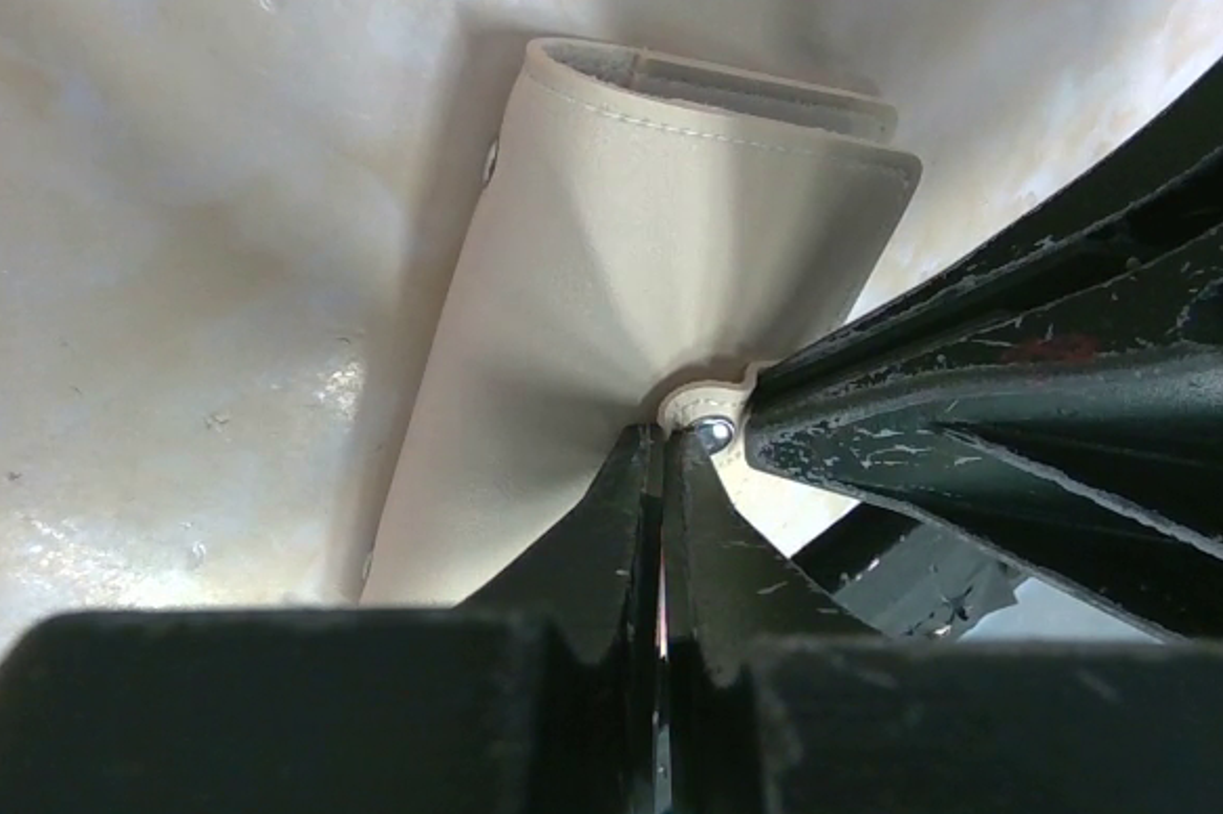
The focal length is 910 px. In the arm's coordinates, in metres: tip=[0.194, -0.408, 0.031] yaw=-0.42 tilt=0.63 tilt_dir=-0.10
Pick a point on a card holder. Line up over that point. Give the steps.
Card holder: at (636, 273)
Where the gripper would land: (600, 393)
Gap right in the image ≈ -0.001 m
Gap up in the image ≈ 0.035 m
Image right, in the arm's axes = (cos(yaw), sin(yaw)) = (cos(-0.42), sin(-0.42)) = (0.913, -0.408)
Image up, in the arm's axes = (-sin(yaw), cos(yaw)) = (0.408, 0.913)
Move = gap right · image right + gap up · image up = -0.001 · (0.913, -0.408) + 0.035 · (0.408, 0.913) = (0.013, 0.032) m
New position = tip + move = (0.194, -0.408) + (0.013, 0.032) = (0.207, -0.376) m
Length of the move = √(0.013² + 0.032²) = 0.035 m
Already lined up (within 0.02 m)? 0.035 ≥ 0.02, so no
